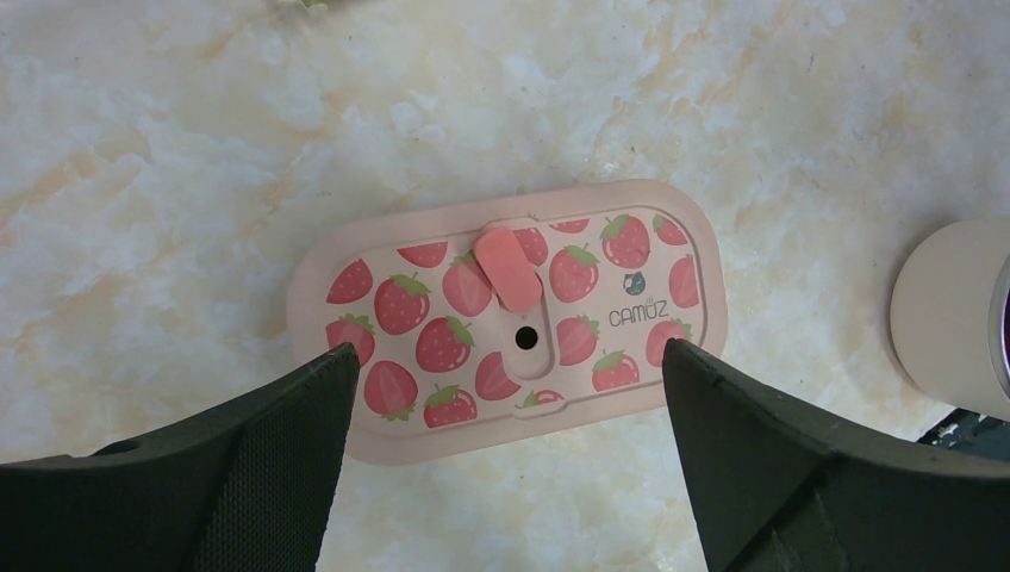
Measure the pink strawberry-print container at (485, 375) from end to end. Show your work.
Physical size ≈ 18.6 cm
Opposite edges: (296, 357), (724, 283)
Apparent size = sqrt((724 - 296)^2 + (357 - 283)^2) = 434 px
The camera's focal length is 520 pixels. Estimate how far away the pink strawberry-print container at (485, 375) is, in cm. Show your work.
Distance from the camera = focal length * physical size / apparent size = 520 * 18.6 / 434 = 22.3 cm
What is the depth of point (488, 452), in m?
0.268
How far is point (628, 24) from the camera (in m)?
0.273
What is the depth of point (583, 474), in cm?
27.7
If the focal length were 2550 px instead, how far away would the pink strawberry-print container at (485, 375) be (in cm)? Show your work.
Distance from the camera = focal length * physical size / apparent size = 2550 * 18.6 / 434 = 109.3 cm
